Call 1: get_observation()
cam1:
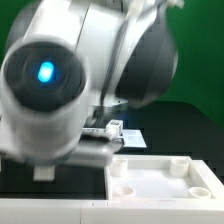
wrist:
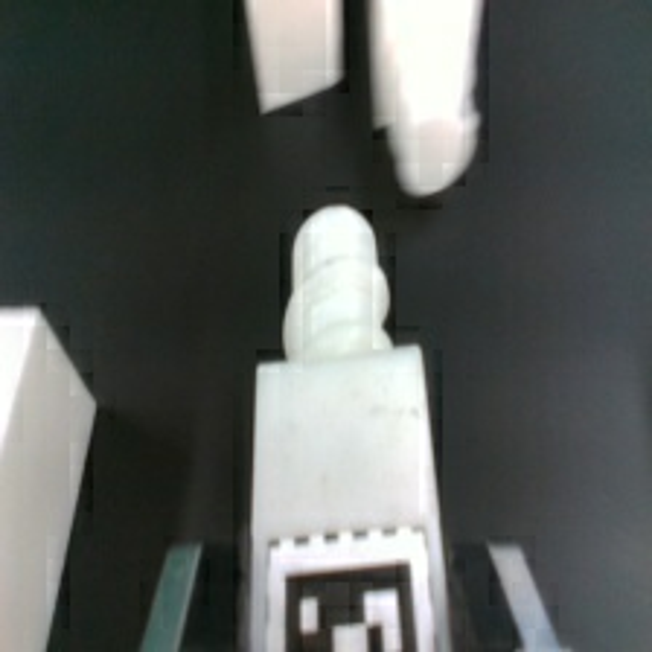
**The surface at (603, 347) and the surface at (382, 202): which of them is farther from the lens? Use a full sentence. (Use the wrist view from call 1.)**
Measured from the camera, the farther of the surface at (603, 347) and the surface at (382, 202) is the surface at (382, 202).

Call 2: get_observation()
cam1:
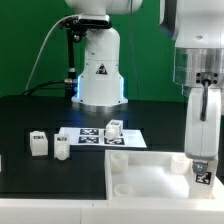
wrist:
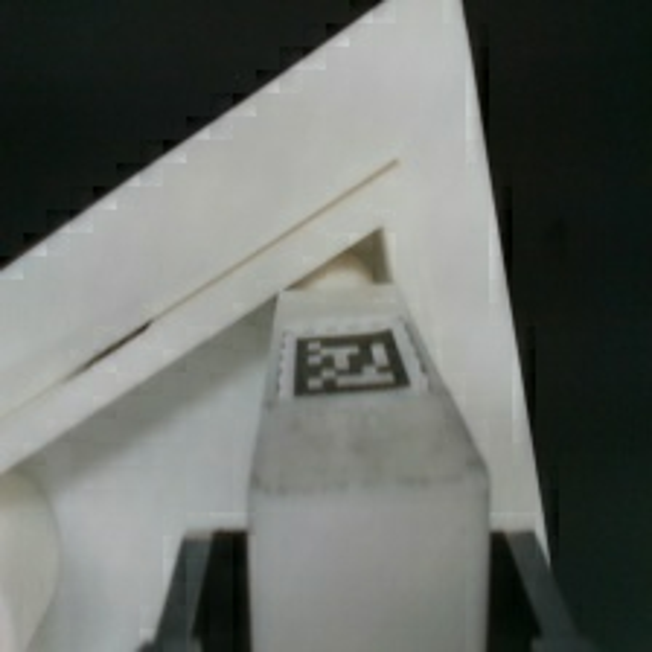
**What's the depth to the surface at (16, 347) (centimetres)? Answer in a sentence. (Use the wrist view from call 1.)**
The camera's distance to the surface at (16, 347) comes out to 11.3cm.

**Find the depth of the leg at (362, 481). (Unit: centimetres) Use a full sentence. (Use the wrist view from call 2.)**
The camera sees the leg at (362, 481) at a depth of 5.9cm.

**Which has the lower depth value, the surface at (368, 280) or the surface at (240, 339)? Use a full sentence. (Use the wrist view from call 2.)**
When the surface at (368, 280) and the surface at (240, 339) are compared by distance to the camera, the closer is the surface at (368, 280).

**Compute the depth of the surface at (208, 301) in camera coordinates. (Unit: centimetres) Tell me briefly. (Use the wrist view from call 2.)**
The surface at (208, 301) sits 11.8cm from the camera.

